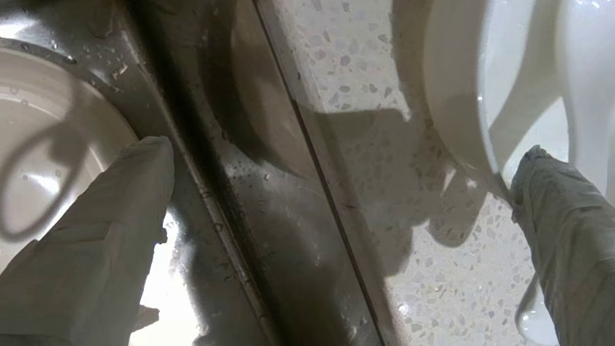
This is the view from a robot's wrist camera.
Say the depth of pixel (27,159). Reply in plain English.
I'd estimate 31.0 cm.

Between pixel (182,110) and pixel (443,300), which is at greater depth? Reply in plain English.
Pixel (182,110).

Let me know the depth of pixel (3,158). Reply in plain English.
The depth is 30.5 cm.

